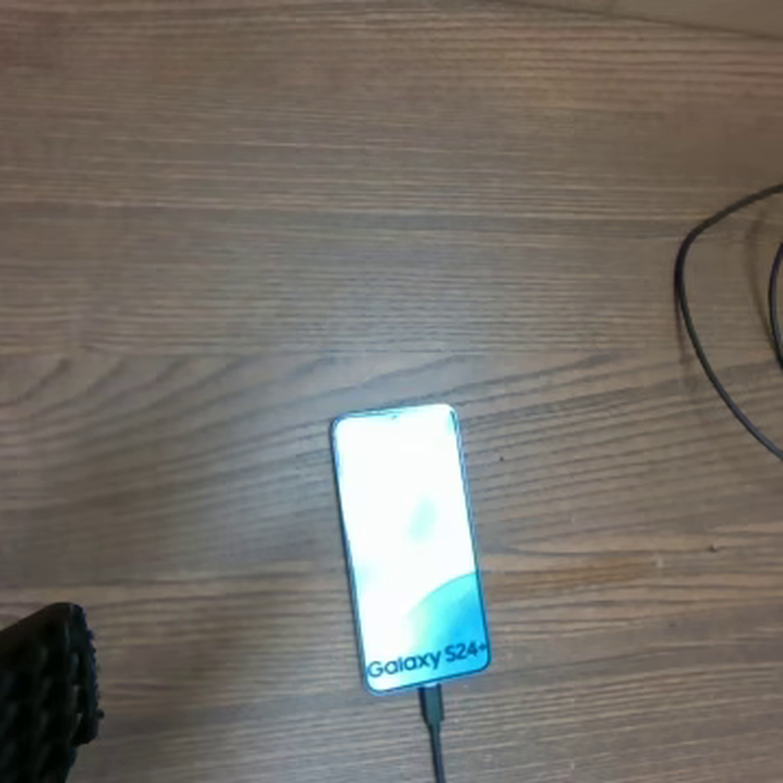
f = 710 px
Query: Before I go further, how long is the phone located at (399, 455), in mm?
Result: about 156mm
